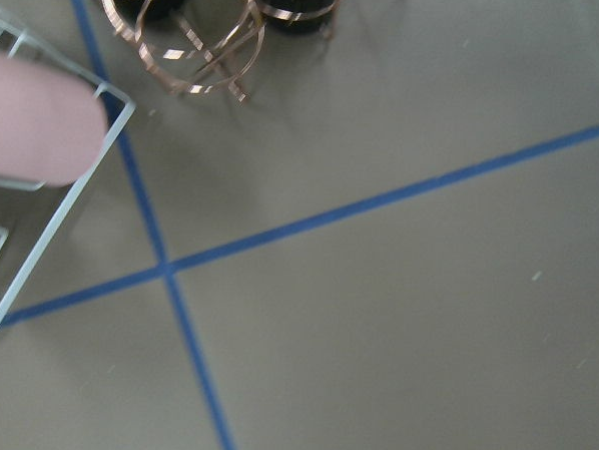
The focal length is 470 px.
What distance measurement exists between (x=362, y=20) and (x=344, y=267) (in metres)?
0.205

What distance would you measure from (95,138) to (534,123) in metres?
0.339

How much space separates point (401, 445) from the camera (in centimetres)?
37.6

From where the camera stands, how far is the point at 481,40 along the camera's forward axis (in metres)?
0.390

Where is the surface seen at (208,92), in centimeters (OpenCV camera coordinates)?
(-7.5, -10.9, 38.3)

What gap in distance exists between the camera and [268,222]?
38.0 cm

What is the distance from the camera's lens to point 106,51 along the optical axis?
1.259 ft

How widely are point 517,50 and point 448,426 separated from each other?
31.4cm

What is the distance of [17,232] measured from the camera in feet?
1.222

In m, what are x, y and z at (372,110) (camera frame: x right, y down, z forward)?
(0.060, -0.094, 0.386)

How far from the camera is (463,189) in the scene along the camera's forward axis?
385 mm

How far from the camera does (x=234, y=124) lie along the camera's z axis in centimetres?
38.3

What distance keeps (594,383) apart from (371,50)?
12.91 inches

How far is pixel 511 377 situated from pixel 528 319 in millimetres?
49

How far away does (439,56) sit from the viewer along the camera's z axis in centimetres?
38.9

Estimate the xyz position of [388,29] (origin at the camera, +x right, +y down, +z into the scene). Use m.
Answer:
(0.073, -0.162, 0.389)

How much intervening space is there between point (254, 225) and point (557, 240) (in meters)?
0.247

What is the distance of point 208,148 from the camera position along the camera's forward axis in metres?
0.382
